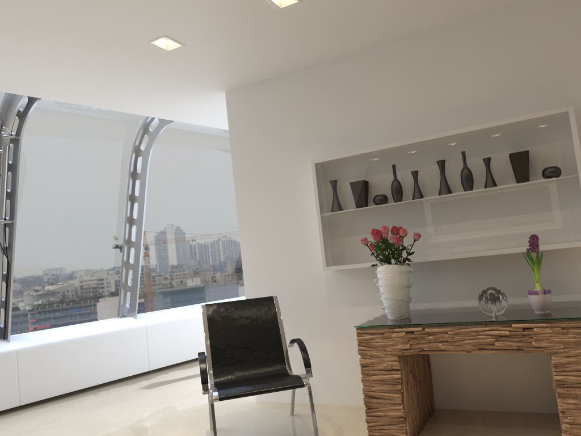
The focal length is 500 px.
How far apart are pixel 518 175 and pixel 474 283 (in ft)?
2.75

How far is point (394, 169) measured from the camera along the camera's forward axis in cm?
384

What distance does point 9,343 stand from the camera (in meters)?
5.34

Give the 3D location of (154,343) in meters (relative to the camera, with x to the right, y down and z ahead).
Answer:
(-1.75, 1.61, 6.44)

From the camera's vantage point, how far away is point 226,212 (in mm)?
7842

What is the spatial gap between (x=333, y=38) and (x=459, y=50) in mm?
953

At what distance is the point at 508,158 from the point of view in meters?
3.47

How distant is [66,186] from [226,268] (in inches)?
114

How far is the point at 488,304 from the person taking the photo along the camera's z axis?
306 cm

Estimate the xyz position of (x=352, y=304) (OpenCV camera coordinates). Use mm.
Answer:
(508, 714, 4151)

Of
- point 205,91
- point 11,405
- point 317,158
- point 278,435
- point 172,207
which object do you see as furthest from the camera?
point 172,207

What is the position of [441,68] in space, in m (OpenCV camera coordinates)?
(1.16, -1.15, 3.87)

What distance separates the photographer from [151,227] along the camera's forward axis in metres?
6.86

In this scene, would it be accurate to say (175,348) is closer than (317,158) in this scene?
No

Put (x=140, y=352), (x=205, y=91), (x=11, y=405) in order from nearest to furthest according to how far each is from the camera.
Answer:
1. (x=205, y=91)
2. (x=11, y=405)
3. (x=140, y=352)

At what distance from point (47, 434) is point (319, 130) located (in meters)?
3.45

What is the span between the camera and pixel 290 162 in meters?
4.46

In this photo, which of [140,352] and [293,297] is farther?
[140,352]

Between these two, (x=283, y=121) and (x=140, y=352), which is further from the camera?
(x=140, y=352)

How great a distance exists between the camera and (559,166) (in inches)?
131

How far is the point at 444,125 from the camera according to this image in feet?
12.6

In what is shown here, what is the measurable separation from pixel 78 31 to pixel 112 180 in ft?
10.4

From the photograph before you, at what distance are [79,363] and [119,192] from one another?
212 centimetres
